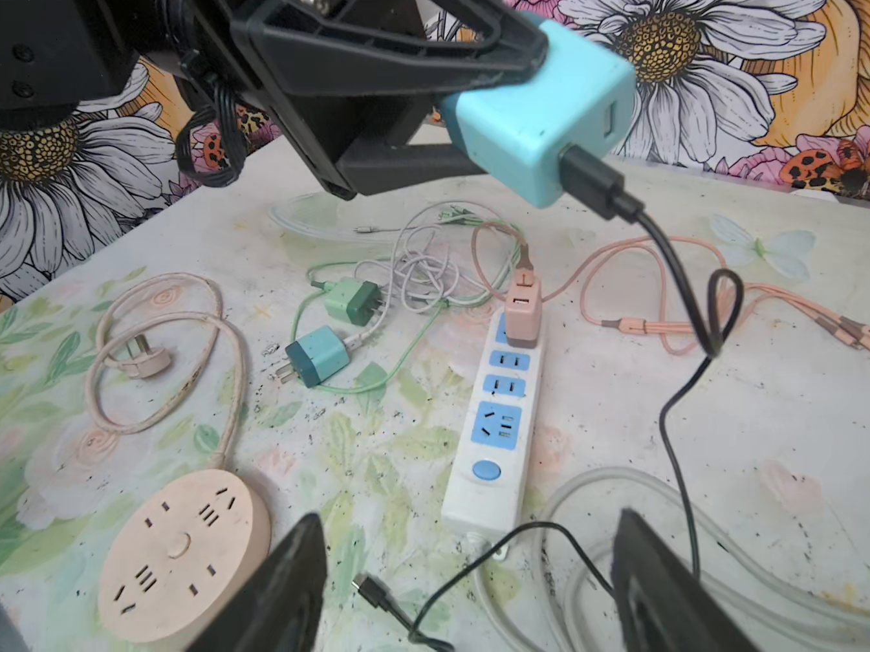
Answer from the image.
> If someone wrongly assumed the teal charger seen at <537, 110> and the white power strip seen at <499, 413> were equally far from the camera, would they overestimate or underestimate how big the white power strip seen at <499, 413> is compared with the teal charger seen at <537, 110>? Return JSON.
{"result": "underestimate"}
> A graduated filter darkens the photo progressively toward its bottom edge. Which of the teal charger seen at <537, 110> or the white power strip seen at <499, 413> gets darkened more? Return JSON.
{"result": "the white power strip"}
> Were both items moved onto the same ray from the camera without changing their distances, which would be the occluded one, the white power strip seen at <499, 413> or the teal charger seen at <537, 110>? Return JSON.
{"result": "the white power strip"}
